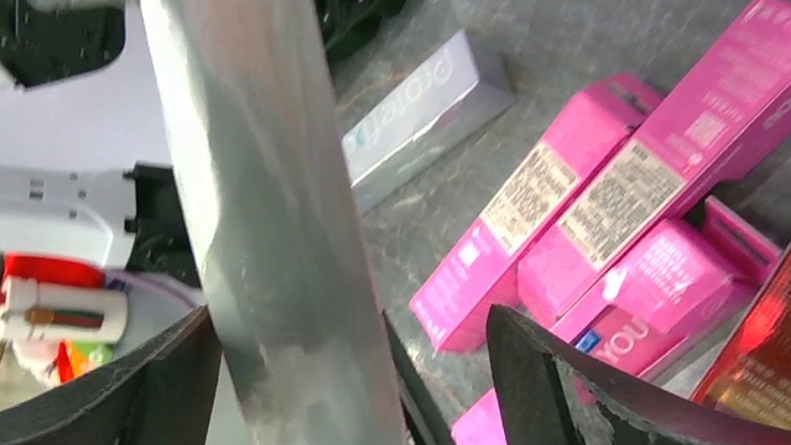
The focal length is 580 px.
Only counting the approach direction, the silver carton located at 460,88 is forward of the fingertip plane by twenty-one centimetres.
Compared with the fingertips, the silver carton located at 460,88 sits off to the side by six centimetres right.
